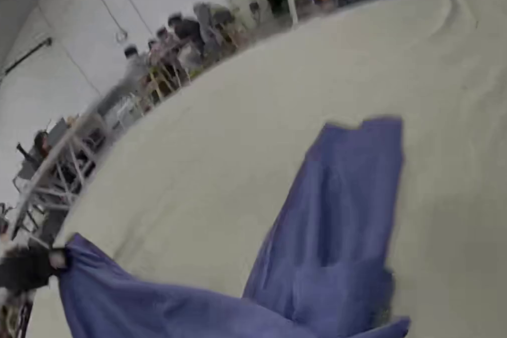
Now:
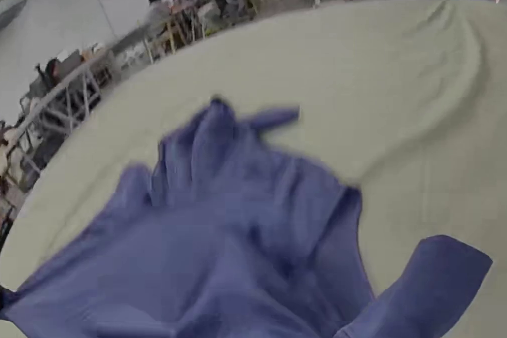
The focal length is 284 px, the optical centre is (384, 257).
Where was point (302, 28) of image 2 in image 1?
[304, 46]
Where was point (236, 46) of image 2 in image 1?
[229, 83]
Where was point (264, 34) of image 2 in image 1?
[259, 62]
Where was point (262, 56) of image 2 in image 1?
[266, 89]
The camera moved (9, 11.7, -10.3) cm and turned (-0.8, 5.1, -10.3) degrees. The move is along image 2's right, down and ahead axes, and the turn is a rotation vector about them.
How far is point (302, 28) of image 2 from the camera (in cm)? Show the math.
Match in image 1: (304, 46)
Lens distortion: too large to triangulate
Estimated depth: about 60.4 cm
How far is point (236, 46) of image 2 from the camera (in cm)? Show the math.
Match in image 1: (229, 83)
Lens distortion: too large to triangulate
Estimated depth: about 60.7 cm
